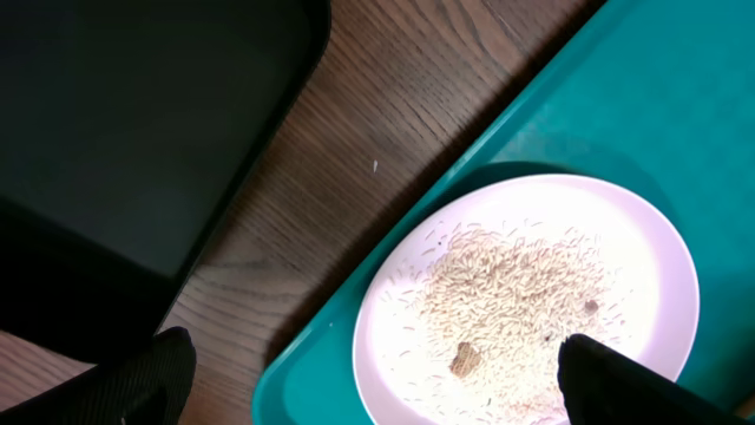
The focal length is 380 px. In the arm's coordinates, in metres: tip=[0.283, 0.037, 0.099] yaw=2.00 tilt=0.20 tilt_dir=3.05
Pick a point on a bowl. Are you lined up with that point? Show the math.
Bowl: at (568, 201)
Where the gripper would land: (357, 220)
Gap right in the image ≈ 0.104 m
Gap up in the image ≈ 0.013 m
Image right, in the arm's axes = (cos(yaw), sin(yaw)) = (cos(2.00), sin(2.00)) = (-0.416, 0.909)
Image up, in the arm's axes = (-sin(yaw), cos(yaw)) = (-0.909, -0.416)
Move = gap right * image right + gap up * image up = 0.104 * (-0.416, 0.909) + 0.013 * (-0.909, -0.416) = (-0.055, 0.089) m
New position = tip + move = (0.283, 0.037) + (-0.055, 0.089) = (0.228, 0.126) m
Length of the move = sqrt((-0.055)^2 + 0.089^2) = 0.105 m
Lined up (within 0.02 m)? 0.105 >= 0.02, so no
